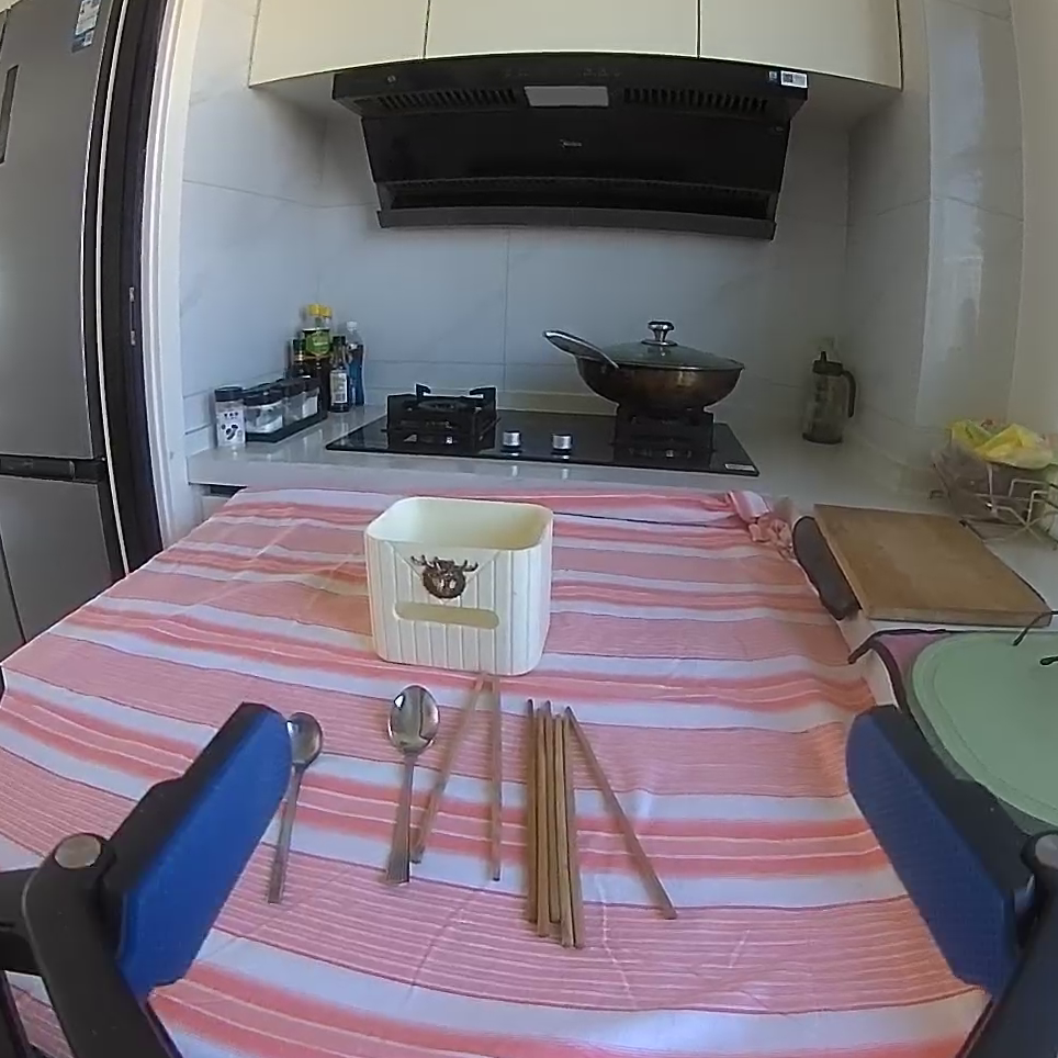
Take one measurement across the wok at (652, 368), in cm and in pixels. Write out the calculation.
Actual span ≈ 28.8 cm
Edges: (580, 375), (736, 361)
Apparent span = sqrt((736 - 580)^2 + (375 - 361)^2) = 157 px
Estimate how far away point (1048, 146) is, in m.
0.761
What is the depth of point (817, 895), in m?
0.346
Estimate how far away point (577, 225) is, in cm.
143.0
